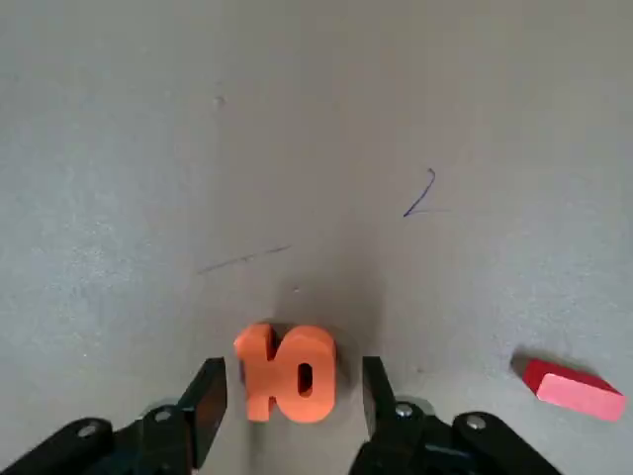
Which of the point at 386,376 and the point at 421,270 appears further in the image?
the point at 421,270

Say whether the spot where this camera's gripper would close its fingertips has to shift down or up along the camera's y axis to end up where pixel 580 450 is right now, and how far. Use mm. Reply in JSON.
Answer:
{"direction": "down", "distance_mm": 32}

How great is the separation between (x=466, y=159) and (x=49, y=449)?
0.154 metres

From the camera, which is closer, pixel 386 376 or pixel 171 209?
pixel 386 376

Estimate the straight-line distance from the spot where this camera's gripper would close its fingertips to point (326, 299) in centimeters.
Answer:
3.3

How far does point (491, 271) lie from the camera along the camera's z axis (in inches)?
5.85

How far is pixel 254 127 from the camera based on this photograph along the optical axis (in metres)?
0.148

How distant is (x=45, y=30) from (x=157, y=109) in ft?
0.174

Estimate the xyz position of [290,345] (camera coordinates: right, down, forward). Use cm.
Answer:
(-1.1, 4.1, 14.8)

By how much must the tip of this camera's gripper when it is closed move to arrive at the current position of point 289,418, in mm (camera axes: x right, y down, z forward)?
(-4, 23, 10)

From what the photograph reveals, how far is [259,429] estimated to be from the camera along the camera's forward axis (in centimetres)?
16.7

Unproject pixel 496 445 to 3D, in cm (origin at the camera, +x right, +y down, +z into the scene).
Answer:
(4.2, 4.9, 9.0)

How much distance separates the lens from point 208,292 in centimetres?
15.9

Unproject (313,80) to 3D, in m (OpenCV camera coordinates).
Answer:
(-0.002, -0.060, 0.143)

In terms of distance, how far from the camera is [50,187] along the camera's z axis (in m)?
0.158

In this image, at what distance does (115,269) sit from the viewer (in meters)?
0.161

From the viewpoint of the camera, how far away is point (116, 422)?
172mm

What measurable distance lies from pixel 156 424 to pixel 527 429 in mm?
144

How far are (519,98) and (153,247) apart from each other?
153mm

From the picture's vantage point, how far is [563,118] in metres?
0.138

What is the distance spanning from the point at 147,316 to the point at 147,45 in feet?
0.359

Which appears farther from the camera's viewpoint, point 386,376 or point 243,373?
point 243,373

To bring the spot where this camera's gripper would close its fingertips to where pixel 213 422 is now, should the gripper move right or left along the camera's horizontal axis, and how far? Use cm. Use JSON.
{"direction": "left", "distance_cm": 2.7}

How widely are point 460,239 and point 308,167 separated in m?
0.065

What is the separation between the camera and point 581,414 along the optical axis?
0.506 feet
